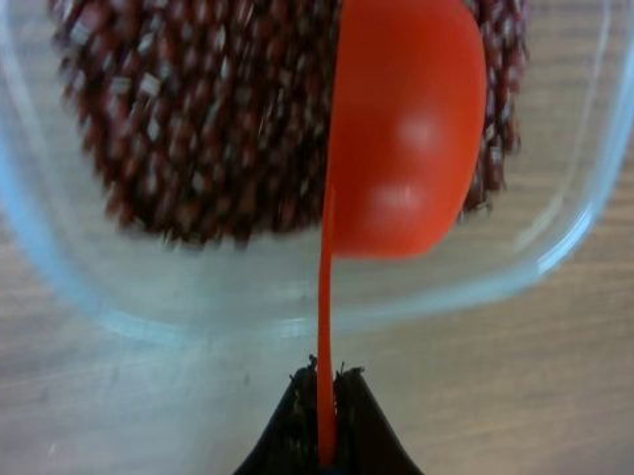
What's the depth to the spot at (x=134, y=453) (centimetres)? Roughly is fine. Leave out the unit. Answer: 25
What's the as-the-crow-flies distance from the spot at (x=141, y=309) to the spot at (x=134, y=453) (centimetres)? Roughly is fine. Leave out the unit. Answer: 10
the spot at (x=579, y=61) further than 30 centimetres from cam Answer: nope
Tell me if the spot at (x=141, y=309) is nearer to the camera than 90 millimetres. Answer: nope
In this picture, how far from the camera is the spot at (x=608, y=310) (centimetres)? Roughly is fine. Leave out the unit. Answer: 25
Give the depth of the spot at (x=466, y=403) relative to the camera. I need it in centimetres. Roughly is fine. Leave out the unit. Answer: 27
